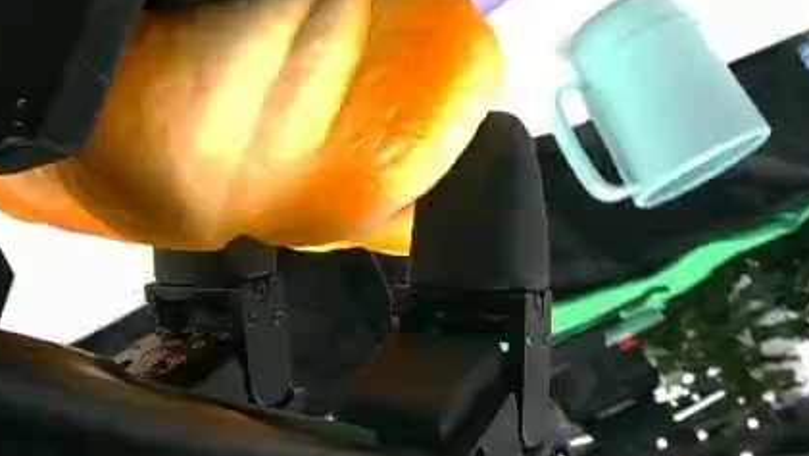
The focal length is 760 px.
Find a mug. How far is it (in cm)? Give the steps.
Pixel: (673, 116)
Opposite edges: (567, 159), (715, 53)
Span in the image = sqrt((715 - 567)^2 + (159 - 53)^2) = 182 px
True span: about 9.2 cm
Distance = focal length * true span / span in the image = 760 * 9.2 / 182 = 38.4 cm
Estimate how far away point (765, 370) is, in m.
4.161
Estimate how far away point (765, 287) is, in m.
4.131
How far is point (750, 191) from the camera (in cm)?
93.7
